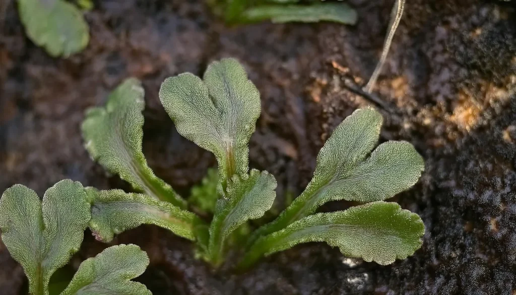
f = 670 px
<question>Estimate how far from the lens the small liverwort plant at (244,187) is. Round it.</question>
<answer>Roughly 7 centimeters.</answer>
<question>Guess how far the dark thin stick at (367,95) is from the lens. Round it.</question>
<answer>Looks like 8 centimeters.</answer>
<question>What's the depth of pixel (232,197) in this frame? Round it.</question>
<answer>I'd say 8 centimeters.</answer>
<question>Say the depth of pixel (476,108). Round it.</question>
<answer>Depth: 8 centimeters.</answer>
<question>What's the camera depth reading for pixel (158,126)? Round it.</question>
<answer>It's 9 centimeters away.</answer>
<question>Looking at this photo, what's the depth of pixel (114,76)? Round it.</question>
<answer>9 centimeters from the camera.</answer>
